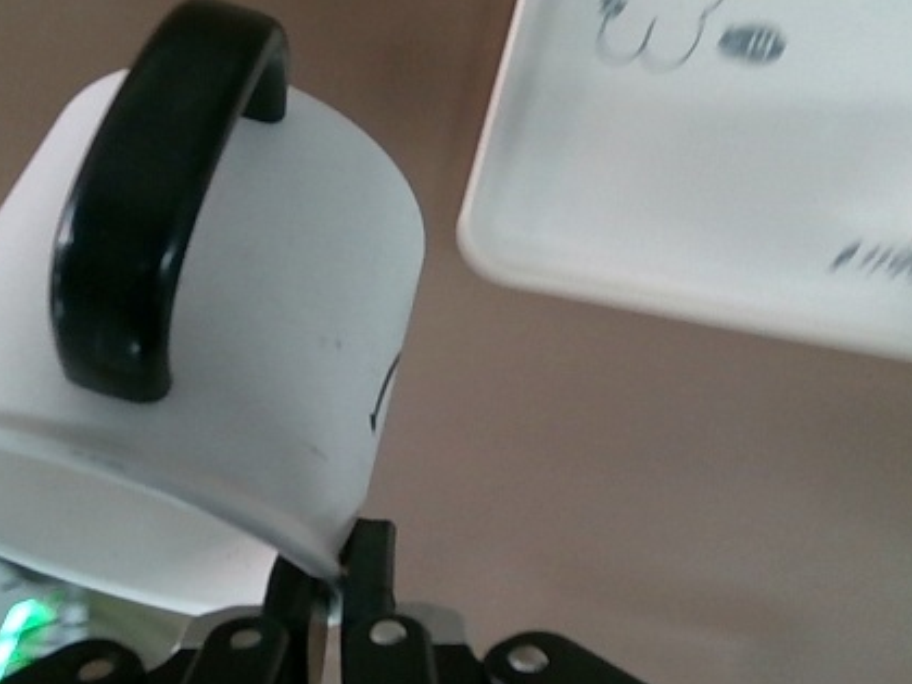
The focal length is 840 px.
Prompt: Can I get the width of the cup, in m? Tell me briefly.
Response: roughly 0.080 m

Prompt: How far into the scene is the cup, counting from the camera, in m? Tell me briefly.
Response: That's 0.114 m.

